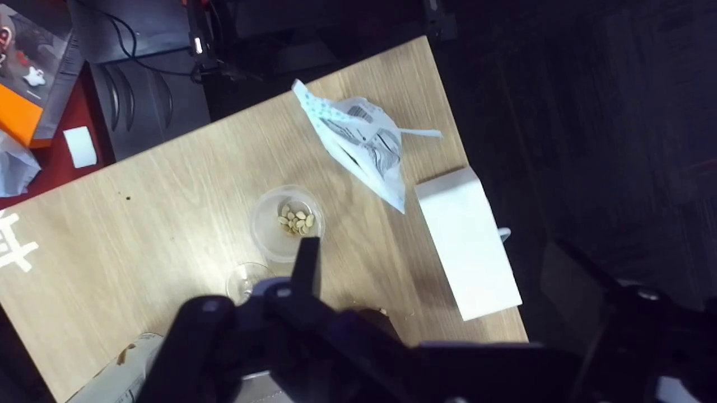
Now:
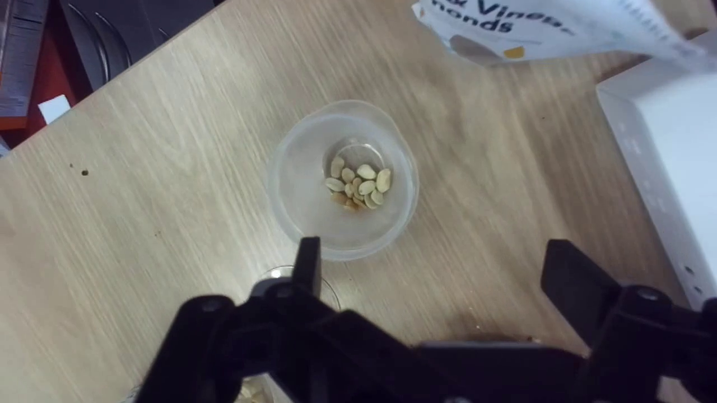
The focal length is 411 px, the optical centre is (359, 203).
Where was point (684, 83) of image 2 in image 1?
[437, 197]
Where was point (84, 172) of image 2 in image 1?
[127, 198]
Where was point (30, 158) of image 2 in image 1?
[90, 186]
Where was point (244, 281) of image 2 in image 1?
[224, 271]
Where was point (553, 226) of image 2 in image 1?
[394, 251]
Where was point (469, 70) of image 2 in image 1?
hidden
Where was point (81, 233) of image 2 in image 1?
[119, 234]
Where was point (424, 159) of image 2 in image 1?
[332, 211]
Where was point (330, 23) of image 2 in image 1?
[287, 137]
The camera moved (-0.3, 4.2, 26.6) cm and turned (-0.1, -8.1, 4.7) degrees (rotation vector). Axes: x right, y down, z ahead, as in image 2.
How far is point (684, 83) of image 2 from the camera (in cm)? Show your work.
Match in image 1: (437, 197)
Lens distortion: small
Without the rotation = (437, 197) rotated by (0.1, 8.1, -4.7) degrees = (498, 187)
Parallax in x = 498 - 684 = -186 px
Pixels from centre = 498 - 359 = 139 px
Depth = (focal length * move right - pixels from centre * move ahead) / parallax = (411 * (-0.3) - 139 * 26.6) / (-186) = (-123.3 - 3697.4) / (-186) = -3820.7 / (-186) = 20.5 cm
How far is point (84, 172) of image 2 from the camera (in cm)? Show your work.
Match in image 1: (127, 198)
Lens distortion: small
Without the rotation = (127, 198) rotated by (0.1, 8.1, -4.7) degrees = (199, 213)
Parallax in x = 199 - 84 = 115 px
Pixels from centre = 199 - 359 = -160 px
Depth = (focal length * move right - pixels from centre * move ahead) / parallax = (411 * (-0.3) - (-160) * 26.6) / 115 = (-123.3 - (-4256)) / 115 = 4132.7 / 115 = 35.9 cm
